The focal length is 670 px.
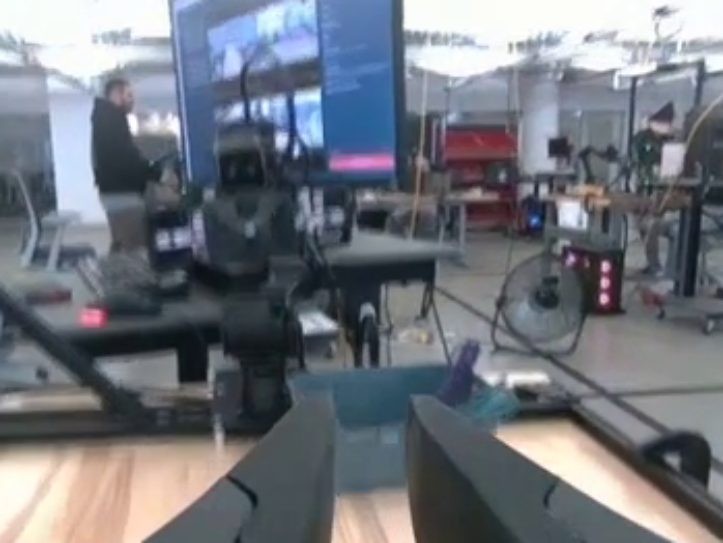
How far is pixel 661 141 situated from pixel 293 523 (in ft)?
18.538

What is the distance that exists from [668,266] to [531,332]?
5.955 ft

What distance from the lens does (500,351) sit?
4343 millimetres

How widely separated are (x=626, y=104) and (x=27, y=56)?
438.1cm

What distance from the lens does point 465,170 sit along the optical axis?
220.64 inches

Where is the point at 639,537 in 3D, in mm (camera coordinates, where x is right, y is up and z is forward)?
(26, -25, 64)

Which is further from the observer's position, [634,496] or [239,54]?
[239,54]

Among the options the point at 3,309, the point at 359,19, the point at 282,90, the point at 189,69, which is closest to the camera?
the point at 3,309

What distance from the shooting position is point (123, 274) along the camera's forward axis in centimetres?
122.1

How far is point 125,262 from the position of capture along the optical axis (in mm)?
1323

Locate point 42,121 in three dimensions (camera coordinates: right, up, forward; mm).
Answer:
(-2135, 1004, 4386)

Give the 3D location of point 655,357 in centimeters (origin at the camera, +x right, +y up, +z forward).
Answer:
(182.4, -54.2, 431.4)

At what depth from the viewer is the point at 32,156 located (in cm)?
439.3

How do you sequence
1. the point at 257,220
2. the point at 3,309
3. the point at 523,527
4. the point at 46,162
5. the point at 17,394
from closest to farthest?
1. the point at 523,527
2. the point at 257,220
3. the point at 3,309
4. the point at 17,394
5. the point at 46,162

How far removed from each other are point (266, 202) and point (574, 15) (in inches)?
204.62

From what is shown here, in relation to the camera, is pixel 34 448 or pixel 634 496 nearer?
pixel 634 496

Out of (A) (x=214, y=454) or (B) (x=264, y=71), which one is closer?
(A) (x=214, y=454)

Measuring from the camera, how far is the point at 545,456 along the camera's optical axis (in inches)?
27.90

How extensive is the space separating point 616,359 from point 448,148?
216.9 cm

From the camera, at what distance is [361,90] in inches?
41.24

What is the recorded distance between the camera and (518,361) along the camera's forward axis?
4172mm

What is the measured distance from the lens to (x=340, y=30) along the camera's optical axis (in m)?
1.057

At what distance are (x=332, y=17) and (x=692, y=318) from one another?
4925mm
